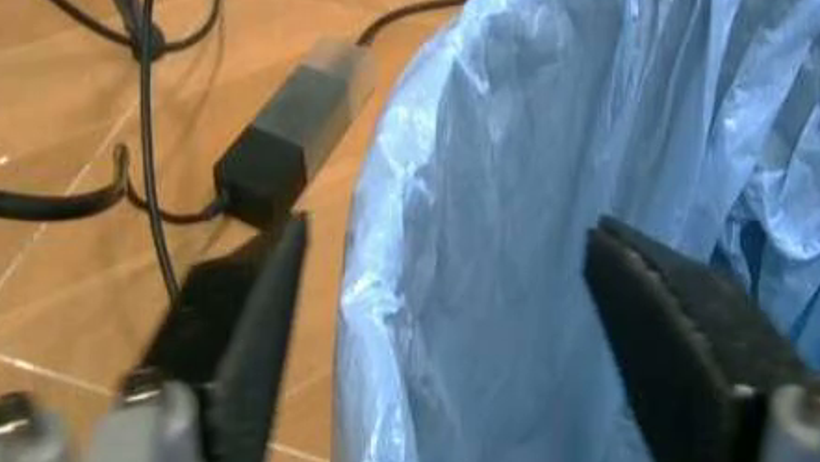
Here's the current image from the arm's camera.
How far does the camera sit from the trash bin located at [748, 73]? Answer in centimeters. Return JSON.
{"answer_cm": 17}

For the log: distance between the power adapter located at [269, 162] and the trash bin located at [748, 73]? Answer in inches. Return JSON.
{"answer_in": 14}

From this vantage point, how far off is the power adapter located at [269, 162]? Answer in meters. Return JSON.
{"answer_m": 0.46}

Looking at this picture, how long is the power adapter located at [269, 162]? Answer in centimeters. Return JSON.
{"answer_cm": 17}

